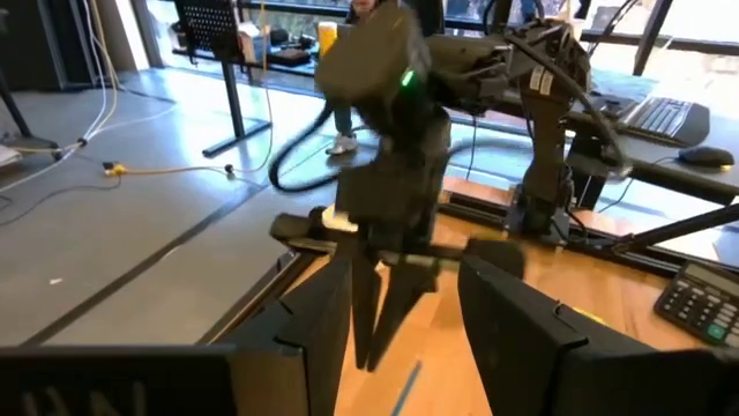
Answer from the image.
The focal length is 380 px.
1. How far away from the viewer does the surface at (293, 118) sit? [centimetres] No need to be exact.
359 cm
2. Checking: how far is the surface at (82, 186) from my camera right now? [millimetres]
2490 mm
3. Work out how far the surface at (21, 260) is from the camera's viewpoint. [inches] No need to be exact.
75 in
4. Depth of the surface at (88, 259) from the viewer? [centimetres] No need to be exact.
193 cm
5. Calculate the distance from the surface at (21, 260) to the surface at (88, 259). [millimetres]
321 mm
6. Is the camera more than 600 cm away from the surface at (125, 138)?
No
